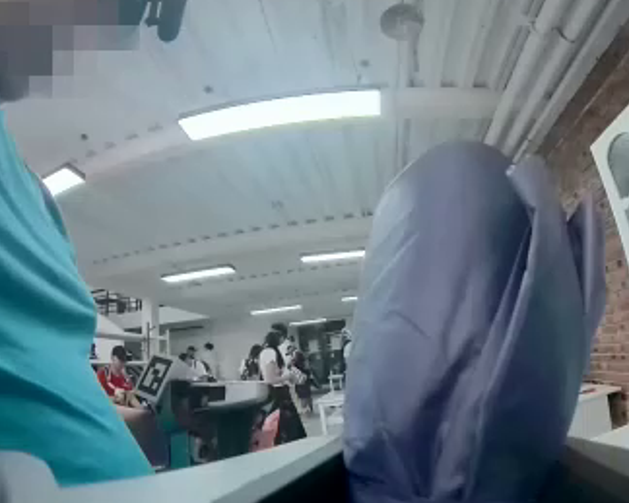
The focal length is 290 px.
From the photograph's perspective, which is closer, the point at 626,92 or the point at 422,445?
the point at 422,445

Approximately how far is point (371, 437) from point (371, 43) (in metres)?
2.084

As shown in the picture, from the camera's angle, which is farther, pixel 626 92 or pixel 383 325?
pixel 626 92

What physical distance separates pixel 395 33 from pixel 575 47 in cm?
97.0

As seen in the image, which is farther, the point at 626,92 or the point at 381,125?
the point at 381,125

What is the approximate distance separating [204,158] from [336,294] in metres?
2.825

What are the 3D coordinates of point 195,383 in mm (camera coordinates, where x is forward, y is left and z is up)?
(367, 159, -157)

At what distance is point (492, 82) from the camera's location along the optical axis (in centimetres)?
175.9

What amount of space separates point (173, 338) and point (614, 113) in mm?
6666

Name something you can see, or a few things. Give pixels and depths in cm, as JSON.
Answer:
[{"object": "umbrella", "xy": [457, 383], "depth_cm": 5.6}]

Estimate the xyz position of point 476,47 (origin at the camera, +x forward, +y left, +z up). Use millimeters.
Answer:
(1536, -898, 1369)

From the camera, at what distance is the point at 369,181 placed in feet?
10.225

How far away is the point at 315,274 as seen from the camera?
4.714m

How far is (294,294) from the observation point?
4967mm

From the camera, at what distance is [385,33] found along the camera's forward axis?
122.1 cm

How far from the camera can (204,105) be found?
7.147ft

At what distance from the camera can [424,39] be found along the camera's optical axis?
5.197 ft

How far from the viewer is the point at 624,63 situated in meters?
0.808
